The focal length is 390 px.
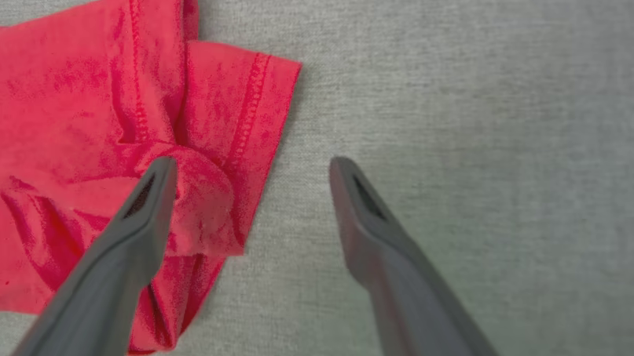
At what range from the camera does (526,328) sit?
14.5 centimetres

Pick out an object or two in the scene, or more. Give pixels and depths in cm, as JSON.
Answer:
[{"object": "crumpled red hem", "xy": [209, 213], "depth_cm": 13.7}]

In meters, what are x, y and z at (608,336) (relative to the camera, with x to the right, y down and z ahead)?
(0.094, 0.051, 0.144)

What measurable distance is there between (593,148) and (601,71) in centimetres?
2.6

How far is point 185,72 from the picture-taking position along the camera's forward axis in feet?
0.458

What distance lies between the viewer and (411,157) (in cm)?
14.7

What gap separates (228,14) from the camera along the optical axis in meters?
0.152

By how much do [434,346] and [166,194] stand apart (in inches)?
2.47

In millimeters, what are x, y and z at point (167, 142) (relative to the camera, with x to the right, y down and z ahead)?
(-56, -13, 138)

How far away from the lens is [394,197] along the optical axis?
147 millimetres

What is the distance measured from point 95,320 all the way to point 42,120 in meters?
0.132

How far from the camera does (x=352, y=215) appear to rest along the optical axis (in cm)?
9.0

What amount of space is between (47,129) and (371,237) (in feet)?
0.480

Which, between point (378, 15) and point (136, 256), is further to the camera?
point (378, 15)

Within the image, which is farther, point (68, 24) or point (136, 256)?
point (68, 24)

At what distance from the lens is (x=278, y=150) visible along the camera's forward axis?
150 mm

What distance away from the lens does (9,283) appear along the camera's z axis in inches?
6.11
